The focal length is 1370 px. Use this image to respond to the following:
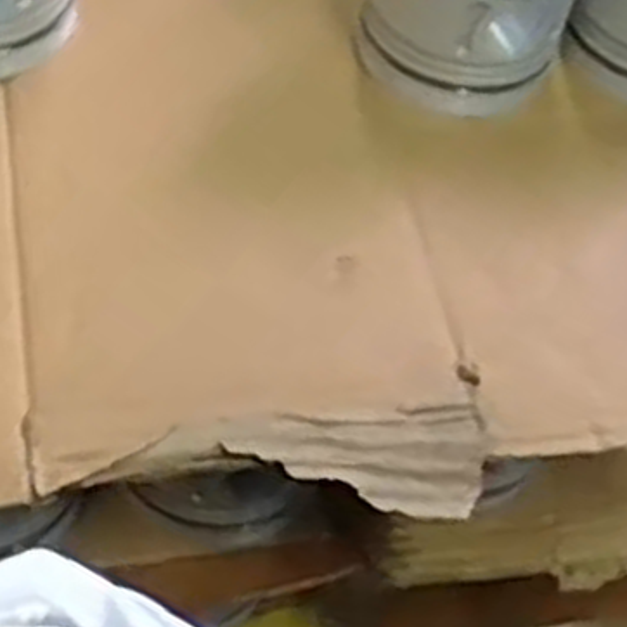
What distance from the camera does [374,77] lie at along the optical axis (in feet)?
2.273

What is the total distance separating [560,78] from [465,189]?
0.088 meters

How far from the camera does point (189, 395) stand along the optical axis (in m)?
0.565

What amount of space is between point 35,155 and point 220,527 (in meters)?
0.199

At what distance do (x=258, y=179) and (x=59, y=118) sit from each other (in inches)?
4.15

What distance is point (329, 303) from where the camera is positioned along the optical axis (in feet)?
2.006

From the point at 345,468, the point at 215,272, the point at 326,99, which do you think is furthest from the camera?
the point at 326,99

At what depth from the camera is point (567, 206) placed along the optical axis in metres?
0.678

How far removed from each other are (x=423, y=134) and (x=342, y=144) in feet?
0.142

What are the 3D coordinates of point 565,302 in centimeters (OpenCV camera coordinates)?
(11.6, -0.5, 63.7)

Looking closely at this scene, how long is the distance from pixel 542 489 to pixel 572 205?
0.141 m

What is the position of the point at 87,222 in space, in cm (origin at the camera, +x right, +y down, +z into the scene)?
(-10.5, -4.2, 63.0)

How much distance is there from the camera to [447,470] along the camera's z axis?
0.565 metres

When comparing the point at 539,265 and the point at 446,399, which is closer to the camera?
the point at 446,399

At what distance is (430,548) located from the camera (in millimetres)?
652

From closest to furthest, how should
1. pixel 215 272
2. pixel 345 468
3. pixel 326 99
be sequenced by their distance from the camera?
pixel 345 468
pixel 215 272
pixel 326 99

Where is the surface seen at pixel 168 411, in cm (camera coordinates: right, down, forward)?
(-5.9, 4.0, 55.9)

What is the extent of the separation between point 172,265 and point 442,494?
0.523 feet

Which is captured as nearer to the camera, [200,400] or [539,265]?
[200,400]

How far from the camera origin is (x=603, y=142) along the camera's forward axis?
70.8 cm

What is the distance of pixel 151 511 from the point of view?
627 millimetres

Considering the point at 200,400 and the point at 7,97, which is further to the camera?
the point at 7,97

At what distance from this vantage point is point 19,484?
533 mm
